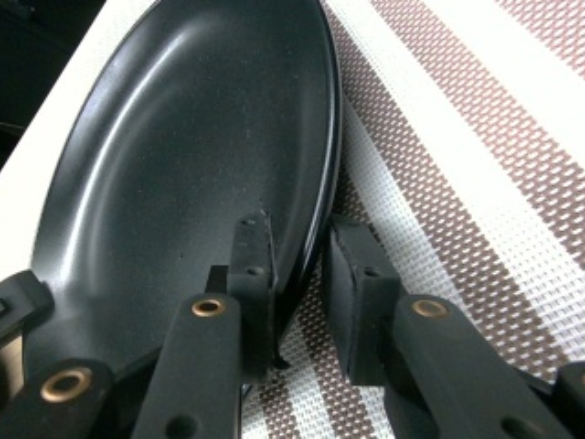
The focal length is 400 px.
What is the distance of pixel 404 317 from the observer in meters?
0.068

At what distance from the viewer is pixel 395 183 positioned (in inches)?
4.51

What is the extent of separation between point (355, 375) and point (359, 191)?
0.194 feet

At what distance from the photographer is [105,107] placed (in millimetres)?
233

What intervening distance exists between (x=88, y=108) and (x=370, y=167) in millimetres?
195

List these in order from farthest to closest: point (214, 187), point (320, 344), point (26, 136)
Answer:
1. point (26, 136)
2. point (214, 187)
3. point (320, 344)

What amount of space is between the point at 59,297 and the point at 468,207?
8.11 inches

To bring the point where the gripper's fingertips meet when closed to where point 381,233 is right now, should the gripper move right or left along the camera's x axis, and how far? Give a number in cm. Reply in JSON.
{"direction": "right", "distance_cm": 2.4}

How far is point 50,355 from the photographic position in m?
0.186

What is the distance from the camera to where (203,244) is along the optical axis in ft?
0.506

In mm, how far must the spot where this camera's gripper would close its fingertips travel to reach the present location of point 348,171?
30

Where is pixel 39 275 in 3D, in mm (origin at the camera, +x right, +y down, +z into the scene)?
(-144, 32, 215)

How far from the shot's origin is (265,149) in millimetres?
134

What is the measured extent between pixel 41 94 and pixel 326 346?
186.0cm

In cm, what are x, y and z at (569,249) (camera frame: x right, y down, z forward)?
(5.6, 0.6, 8.5)

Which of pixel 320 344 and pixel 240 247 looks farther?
pixel 320 344

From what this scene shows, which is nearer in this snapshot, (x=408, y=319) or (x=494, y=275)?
(x=408, y=319)

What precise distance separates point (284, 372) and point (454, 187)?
0.236 feet

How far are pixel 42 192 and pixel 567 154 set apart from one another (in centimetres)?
37.1

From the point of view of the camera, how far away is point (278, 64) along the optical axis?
0.447ft

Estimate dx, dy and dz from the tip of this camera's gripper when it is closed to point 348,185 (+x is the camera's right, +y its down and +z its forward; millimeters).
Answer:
(17, -17, 11)

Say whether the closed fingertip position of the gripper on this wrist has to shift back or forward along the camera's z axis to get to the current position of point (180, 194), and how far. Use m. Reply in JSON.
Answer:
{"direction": "forward", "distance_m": 0.064}

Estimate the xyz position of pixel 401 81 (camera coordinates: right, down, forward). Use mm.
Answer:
(33, -42, 123)

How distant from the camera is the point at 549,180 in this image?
0.298 feet

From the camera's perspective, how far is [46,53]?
1.521 metres

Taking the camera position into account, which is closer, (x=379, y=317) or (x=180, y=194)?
(x=379, y=317)

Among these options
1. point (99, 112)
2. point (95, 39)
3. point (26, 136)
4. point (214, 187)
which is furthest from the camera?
point (26, 136)
